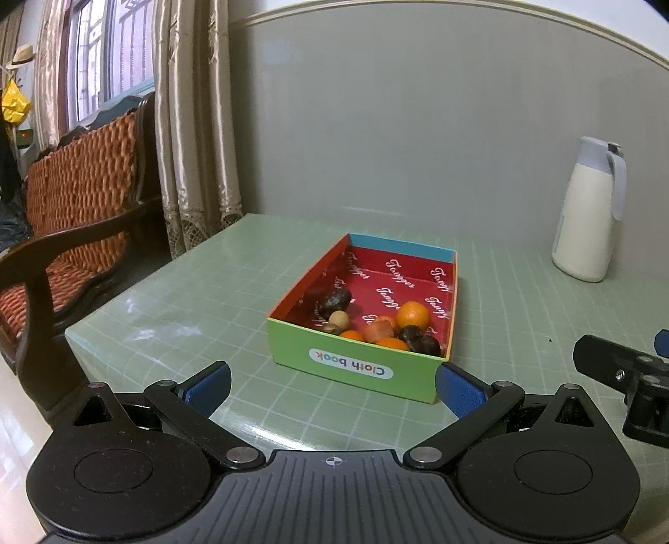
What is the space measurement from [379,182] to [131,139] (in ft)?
2.366

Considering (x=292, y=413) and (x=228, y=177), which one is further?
(x=228, y=177)

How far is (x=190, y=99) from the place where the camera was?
599mm

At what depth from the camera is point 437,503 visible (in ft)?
0.149

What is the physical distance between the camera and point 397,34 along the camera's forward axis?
1.611 feet

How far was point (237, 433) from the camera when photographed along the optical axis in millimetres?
237

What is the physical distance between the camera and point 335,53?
1.829 feet

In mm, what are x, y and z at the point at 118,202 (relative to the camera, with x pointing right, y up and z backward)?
(-639, 258, -745)

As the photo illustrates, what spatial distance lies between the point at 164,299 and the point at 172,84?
0.544 metres

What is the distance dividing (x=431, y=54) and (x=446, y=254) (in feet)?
1.452

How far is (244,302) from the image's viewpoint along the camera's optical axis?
41.6cm

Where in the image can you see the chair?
(62,234)

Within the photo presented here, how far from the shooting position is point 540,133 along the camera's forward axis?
0.477m

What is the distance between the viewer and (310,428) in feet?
0.795

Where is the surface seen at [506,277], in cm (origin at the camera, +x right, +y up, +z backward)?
(29.6, 2.1, -47.8)

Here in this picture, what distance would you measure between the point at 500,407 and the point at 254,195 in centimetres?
83.6

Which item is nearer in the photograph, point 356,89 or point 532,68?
point 532,68

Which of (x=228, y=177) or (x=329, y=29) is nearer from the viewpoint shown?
(x=329, y=29)
